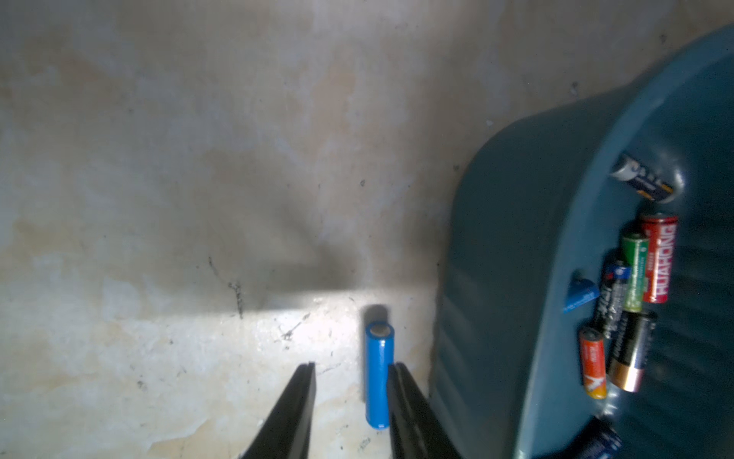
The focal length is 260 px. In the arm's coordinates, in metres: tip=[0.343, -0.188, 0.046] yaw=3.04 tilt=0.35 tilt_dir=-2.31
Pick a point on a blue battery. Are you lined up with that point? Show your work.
Blue battery: pixel (376, 373)
Where the gripper would land: (346, 328)
Gap right in the image ≈ 0.012 m
Gap up in the image ≈ -0.016 m
Image right, in the arm's axes = (cos(yaw), sin(yaw)) = (cos(3.04), sin(3.04)) = (-0.995, 0.101)
Image up, in the arm's axes = (-sin(yaw), cos(yaw)) = (-0.101, -0.995)
Move = gap right · image right + gap up · image up = 0.012 · (-0.995, 0.101) + (-0.016) · (-0.101, -0.995) = (-0.010, 0.017) m
Goal = tip + move = (0.343, -0.188) + (-0.010, 0.017) = (0.333, -0.171) m
Length of the move = √((-0.010)² + 0.017²) = 0.01972 m
Lined up (within 0.02 m)? 0.01972 < 0.02, so yes
